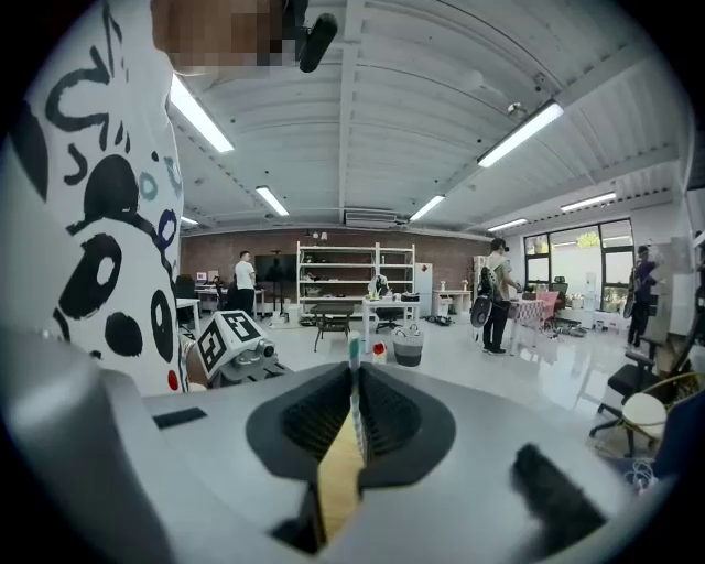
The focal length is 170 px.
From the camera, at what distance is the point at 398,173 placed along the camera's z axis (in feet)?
8.591

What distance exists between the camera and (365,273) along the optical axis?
4779 millimetres

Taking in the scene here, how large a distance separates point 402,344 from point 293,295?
3631 millimetres

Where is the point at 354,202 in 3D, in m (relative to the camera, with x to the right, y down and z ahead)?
(-0.068, -1.928, 3.801)

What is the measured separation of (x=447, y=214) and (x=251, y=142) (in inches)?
183.90

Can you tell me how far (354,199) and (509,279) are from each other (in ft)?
11.354

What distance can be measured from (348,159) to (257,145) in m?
1.388

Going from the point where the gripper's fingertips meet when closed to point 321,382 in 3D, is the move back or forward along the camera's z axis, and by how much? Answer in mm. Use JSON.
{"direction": "back", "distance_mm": 26}

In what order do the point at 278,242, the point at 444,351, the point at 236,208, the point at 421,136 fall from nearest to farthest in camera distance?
1. the point at 421,136
2. the point at 444,351
3. the point at 236,208
4. the point at 278,242

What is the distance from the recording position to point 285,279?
445.8 cm

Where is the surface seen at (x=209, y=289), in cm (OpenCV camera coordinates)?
(-435.4, 23.0, 396.5)

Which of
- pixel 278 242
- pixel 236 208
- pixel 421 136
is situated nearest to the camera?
pixel 421 136

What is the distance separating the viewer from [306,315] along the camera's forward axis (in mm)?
4244

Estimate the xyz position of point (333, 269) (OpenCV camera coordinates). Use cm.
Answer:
(-67.4, -34.4, 467.3)

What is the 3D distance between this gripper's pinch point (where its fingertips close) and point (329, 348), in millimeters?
2733

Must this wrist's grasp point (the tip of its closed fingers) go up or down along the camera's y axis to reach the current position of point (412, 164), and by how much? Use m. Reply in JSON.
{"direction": "up", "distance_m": 1.977}

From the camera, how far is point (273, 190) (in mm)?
3077

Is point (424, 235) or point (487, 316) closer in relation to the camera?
point (487, 316)

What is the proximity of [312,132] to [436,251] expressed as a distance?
460.7 centimetres

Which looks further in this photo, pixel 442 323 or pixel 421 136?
pixel 442 323

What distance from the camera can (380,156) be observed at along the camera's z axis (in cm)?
220.8

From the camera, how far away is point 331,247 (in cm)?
426.2

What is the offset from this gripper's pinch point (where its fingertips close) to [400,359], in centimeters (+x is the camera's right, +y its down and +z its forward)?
(59.2, 100.2, 196.9)

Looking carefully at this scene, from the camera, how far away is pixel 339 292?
15.163ft

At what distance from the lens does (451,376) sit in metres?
1.709

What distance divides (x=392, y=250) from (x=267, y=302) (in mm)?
3977

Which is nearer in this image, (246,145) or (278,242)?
(246,145)
